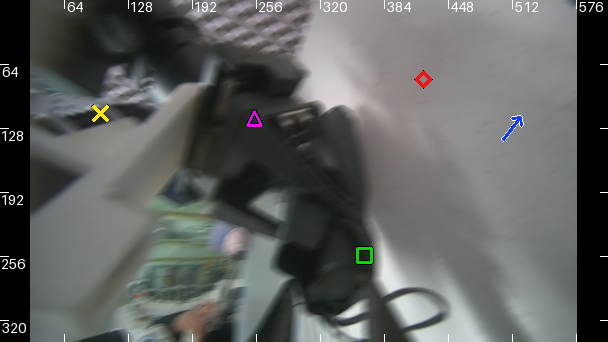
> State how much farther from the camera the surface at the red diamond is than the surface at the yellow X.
3 inches
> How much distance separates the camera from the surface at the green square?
4 inches
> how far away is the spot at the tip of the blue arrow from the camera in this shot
4 inches
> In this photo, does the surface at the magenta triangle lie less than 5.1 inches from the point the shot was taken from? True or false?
True
